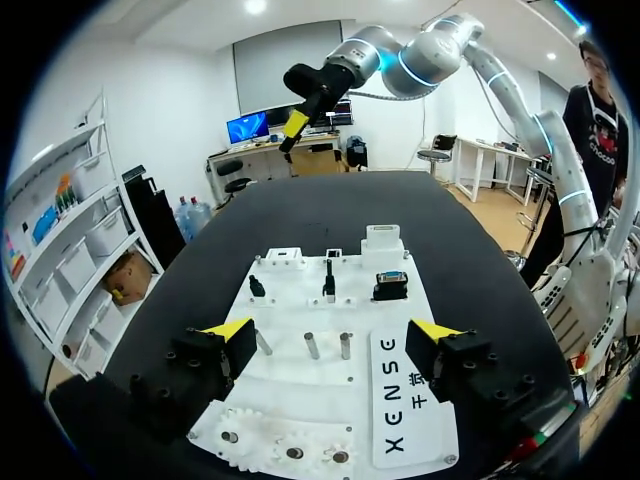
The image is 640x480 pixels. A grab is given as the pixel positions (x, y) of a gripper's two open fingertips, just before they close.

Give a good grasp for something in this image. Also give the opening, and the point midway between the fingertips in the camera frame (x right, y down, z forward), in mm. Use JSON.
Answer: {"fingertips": [[314, 287], [341, 284]], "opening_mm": 34, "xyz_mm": [-2, 53, 264]}

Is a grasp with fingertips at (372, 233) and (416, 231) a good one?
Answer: No

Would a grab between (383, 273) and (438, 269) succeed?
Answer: No

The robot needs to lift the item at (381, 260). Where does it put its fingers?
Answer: [[352, 248], [411, 245]]

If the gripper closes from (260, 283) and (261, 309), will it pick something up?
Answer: Yes

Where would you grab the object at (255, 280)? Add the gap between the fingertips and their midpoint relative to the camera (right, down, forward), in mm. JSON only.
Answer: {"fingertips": [[247, 301], [272, 289]], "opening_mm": 38, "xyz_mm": [-89, 65, 253]}

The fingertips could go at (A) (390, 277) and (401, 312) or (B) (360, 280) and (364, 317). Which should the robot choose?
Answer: A

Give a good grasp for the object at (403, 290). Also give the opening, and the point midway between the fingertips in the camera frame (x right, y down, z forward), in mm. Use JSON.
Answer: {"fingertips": [[356, 297], [419, 289]], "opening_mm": 77, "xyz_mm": [69, 58, 234]}

